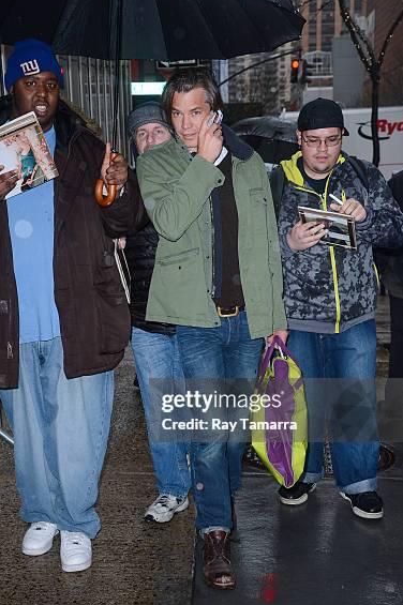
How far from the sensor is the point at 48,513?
363 cm

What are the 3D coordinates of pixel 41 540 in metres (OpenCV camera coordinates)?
(-0.77, 1.15, 3.63)

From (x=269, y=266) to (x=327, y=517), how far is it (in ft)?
4.74

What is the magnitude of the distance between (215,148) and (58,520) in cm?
189

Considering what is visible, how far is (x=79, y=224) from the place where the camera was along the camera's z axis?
3.32 metres

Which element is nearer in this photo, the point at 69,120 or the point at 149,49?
the point at 69,120

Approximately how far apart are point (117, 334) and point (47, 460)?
28.0 inches

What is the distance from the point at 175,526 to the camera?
393cm

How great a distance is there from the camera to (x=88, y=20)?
4066mm

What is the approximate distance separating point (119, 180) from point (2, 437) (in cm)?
254

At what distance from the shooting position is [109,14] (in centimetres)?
407

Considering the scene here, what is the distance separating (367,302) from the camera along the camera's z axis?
396 cm

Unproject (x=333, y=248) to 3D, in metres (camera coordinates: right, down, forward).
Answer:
(0.69, -0.28, 3.91)

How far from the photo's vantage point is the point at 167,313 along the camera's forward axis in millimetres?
3463

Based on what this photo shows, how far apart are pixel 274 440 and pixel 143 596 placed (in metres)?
1.01

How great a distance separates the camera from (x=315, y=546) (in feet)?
12.2

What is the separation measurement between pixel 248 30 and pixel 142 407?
298 cm

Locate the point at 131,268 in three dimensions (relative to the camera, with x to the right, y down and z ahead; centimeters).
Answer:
(-37, -18, 402)

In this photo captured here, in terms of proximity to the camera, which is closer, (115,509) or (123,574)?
(123,574)

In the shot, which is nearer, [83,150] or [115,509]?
[83,150]

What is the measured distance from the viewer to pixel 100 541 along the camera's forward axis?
3.78 m
